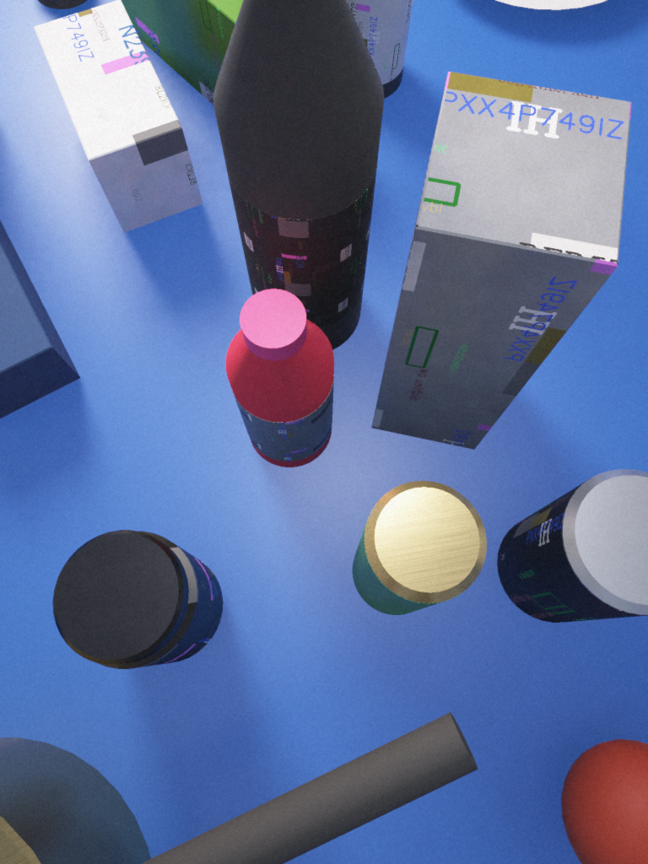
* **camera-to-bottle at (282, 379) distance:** 30.1 centimeters
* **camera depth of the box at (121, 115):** 41.4 centimeters
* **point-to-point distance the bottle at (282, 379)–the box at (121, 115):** 24.4 centimeters
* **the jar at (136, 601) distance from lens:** 28.4 centimeters
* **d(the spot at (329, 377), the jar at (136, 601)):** 14.2 centimeters
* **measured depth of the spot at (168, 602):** 28.4 centimeters
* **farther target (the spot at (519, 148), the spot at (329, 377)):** The spot at (329, 377)
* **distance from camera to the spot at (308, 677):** 37.5 centimeters
